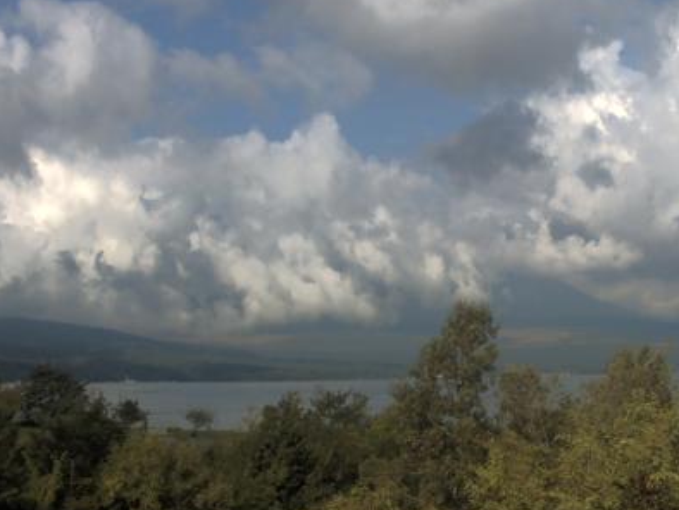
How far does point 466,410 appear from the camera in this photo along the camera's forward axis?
43509 millimetres

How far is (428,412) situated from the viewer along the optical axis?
142 feet

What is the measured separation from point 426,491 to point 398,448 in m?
10.6

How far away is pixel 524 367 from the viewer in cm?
4799

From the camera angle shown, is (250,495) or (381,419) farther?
(381,419)

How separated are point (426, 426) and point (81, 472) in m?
14.3

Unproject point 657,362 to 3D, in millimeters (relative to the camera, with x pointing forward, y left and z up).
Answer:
(23027, -6907, -2344)

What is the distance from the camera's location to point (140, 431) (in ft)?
150

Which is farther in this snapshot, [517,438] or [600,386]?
[600,386]

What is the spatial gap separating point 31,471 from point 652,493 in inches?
993

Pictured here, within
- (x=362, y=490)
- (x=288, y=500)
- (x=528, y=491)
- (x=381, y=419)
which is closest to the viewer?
(x=528, y=491)

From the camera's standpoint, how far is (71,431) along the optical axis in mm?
43144

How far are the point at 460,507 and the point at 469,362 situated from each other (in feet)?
20.0

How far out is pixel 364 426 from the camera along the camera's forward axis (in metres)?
61.8

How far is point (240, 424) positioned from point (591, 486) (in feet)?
117

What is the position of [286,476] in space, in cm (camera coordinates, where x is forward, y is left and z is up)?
(4474, 229, -959)

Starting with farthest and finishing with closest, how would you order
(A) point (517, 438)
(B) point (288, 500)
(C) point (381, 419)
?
(C) point (381, 419)
(B) point (288, 500)
(A) point (517, 438)

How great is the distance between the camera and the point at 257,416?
161 feet

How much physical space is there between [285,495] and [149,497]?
12.7 metres

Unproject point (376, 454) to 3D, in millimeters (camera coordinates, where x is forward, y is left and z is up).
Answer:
(50725, -1779, -9716)

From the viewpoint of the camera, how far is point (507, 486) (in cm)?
2074

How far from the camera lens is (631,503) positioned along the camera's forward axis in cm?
1561
